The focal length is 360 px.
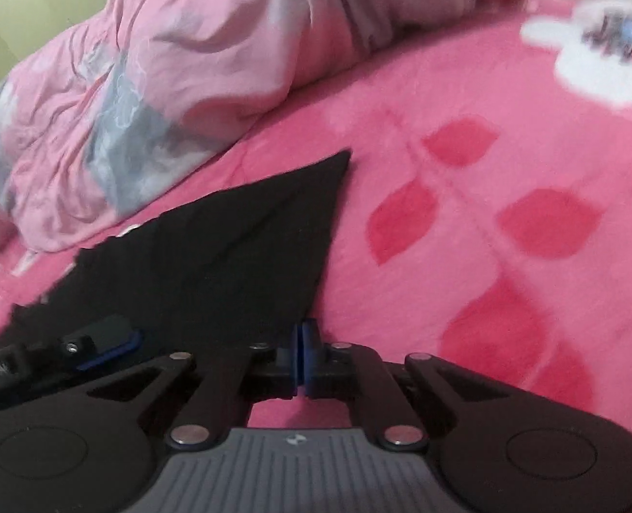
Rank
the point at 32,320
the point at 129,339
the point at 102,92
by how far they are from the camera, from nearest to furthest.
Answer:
the point at 129,339 → the point at 32,320 → the point at 102,92

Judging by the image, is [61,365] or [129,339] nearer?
[61,365]

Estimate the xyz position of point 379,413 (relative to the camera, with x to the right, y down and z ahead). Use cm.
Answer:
(1.3, 3.1, 6.7)

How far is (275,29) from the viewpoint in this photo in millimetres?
279

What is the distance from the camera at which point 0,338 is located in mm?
367

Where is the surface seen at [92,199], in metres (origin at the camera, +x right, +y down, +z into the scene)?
(-0.276, -0.069, 0.383)

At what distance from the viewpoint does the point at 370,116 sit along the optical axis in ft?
0.878

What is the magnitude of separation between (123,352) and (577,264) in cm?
24.5

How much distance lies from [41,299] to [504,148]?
513 millimetres

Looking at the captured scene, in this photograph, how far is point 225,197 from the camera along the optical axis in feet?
0.894

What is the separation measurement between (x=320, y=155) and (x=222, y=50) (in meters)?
0.153

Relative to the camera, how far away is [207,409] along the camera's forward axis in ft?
0.215

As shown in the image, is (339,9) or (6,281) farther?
(6,281)

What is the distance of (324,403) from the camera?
13.6 cm

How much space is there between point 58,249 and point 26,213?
0.749 feet

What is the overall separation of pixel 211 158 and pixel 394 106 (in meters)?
0.188

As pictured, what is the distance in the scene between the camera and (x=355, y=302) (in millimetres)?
165

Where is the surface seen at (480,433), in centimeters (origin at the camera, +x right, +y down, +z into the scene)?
(3.1, 3.3, 5.7)

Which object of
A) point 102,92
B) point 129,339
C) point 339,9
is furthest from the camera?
point 102,92

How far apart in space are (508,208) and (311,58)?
9.54 inches

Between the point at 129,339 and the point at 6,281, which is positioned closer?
the point at 129,339

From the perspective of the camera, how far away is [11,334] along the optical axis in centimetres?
35.5

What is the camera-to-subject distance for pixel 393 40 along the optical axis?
328mm
